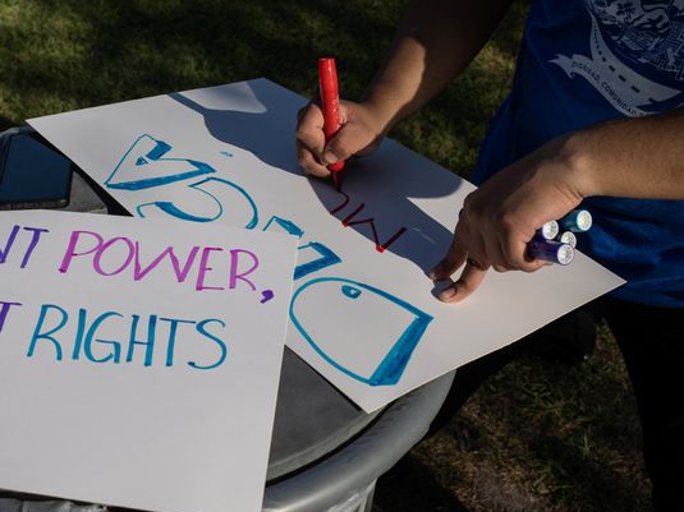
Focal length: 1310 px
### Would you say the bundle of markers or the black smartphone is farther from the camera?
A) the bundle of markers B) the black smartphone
B) the black smartphone

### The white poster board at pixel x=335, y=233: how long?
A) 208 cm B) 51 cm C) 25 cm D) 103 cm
B) 51 cm

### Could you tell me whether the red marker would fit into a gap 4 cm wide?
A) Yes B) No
A) Yes

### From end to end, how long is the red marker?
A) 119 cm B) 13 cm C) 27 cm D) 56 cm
B) 13 cm

